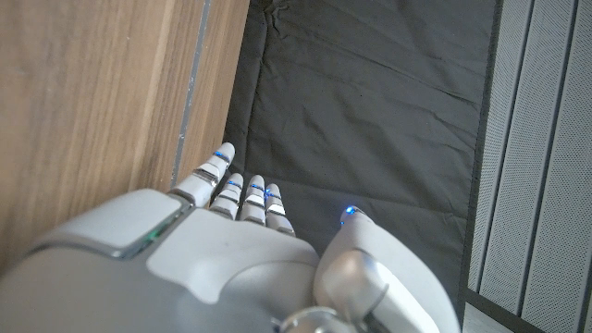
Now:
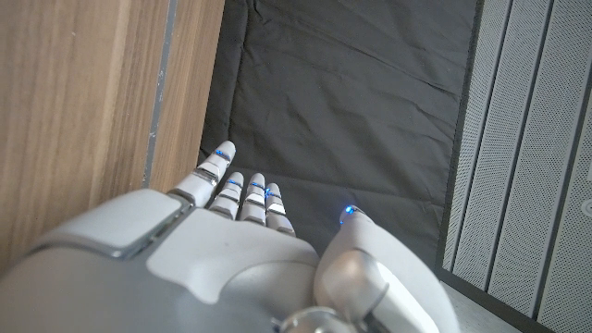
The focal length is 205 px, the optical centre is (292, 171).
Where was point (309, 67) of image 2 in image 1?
[325, 77]
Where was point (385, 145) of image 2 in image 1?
[402, 154]
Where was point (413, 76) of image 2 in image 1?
[430, 85]
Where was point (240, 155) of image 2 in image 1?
[258, 163]
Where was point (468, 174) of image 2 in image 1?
[492, 185]
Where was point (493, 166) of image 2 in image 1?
[520, 178]
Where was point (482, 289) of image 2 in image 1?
[514, 314]
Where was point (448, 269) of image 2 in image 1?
[474, 289]
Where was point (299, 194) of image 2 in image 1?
[314, 202]
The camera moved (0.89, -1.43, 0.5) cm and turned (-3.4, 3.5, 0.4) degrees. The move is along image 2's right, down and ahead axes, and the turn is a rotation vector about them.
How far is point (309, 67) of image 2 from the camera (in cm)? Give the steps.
Same point in image 1: (325, 77)
Lens distortion: small, but non-square pixels can throw off triangulation
Depth by eye ≈ 56.2 cm
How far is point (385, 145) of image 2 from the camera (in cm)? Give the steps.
Same point in image 1: (402, 154)
Lens distortion: small
Corrected for the turn = (402, 154) rotated by (3.4, -3.5, -0.4) degrees = (387, 142)
Shift in y = 142 - 145 = -3 px, too small to triangulate
Depth by eye ≈ 63.7 cm
